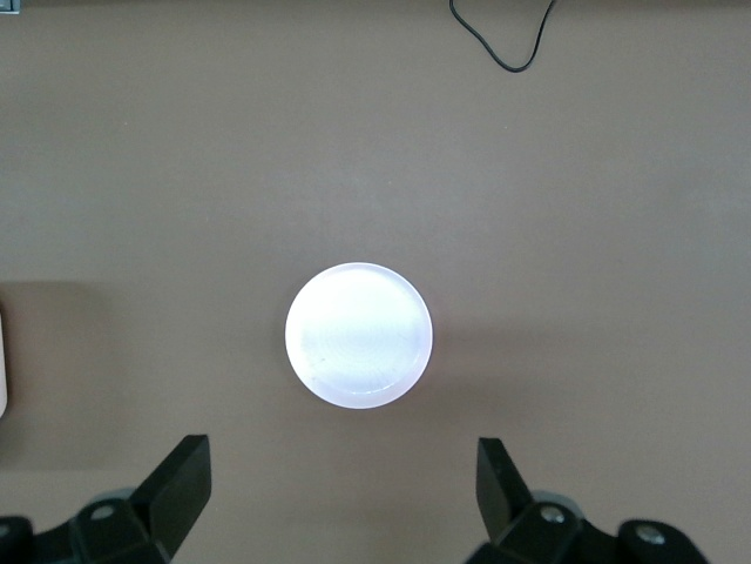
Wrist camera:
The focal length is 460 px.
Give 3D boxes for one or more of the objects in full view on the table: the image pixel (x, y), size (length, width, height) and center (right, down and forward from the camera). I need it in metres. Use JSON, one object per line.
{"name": "white object", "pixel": [358, 335], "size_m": [0.180, 0.179, 0.016], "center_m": [-0.021, 0.069, 0.582]}

